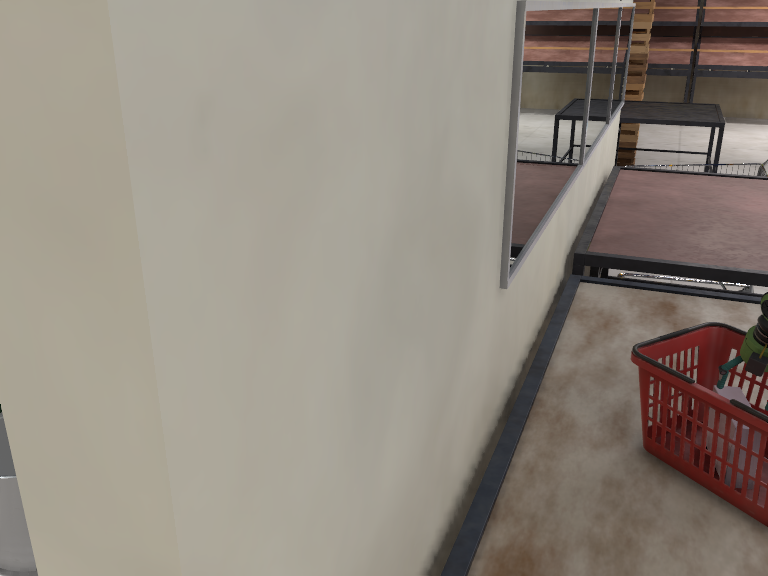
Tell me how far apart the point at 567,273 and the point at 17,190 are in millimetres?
2532

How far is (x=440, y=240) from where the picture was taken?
108.1 cm

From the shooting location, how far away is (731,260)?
2.60 metres

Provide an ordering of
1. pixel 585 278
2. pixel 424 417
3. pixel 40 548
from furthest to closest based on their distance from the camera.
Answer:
1. pixel 585 278
2. pixel 424 417
3. pixel 40 548

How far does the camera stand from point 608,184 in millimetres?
3655

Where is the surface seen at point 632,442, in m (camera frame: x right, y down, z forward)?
(0.559, 0.348, 1.636)

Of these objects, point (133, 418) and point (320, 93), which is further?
point (320, 93)

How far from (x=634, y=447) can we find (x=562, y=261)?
108.9 centimetres

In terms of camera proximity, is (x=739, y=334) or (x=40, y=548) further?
(x=739, y=334)

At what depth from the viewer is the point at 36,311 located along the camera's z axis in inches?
19.78

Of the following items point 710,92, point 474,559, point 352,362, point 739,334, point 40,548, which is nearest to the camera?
point 40,548

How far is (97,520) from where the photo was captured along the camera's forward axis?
557 millimetres

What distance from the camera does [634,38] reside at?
8.13m

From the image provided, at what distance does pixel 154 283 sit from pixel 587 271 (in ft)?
11.34

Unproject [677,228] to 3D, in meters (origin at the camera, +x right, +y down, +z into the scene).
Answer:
(1.200, -0.243, 2.972)

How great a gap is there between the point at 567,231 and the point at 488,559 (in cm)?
157.9

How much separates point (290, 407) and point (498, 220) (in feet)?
2.88

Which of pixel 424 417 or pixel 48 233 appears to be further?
pixel 424 417

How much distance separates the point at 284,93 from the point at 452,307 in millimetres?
667

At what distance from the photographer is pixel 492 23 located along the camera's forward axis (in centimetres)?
120.3

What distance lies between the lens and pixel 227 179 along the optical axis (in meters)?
0.53

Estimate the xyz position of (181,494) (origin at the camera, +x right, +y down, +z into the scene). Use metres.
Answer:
(-0.147, 0.150, 0.528)

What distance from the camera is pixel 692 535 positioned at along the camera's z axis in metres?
1.35
